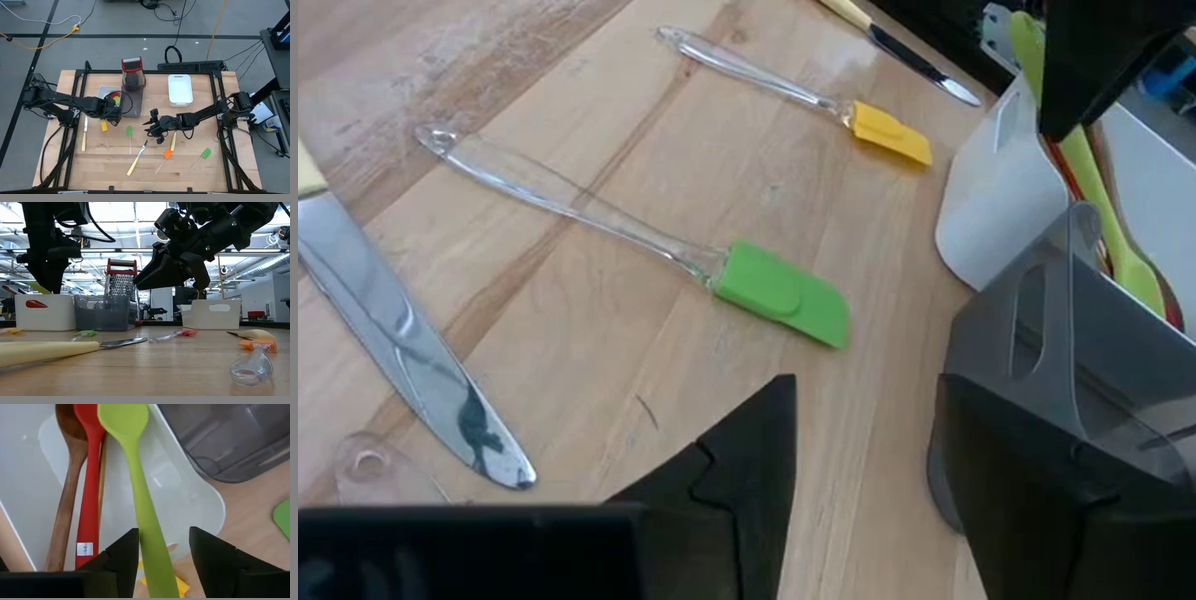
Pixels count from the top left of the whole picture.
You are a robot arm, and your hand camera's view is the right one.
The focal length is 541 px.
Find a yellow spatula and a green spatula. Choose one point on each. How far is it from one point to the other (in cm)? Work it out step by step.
Yellow spatula: pixel (892, 133), depth ~ 33.1 cm
Green spatula: pixel (785, 297), depth ~ 22.8 cm
Difference across the image ~ 11.8 cm
Depth difference = 33.1 - 22.8 = 10.3 cm
Distance = sqrt(difference across the image**2 + depth difference**2) = sqrt(11.8**2 + 10.3**2) = 15.7 cm
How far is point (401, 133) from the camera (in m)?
0.186
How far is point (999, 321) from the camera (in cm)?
23.1
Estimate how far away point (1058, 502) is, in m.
0.062
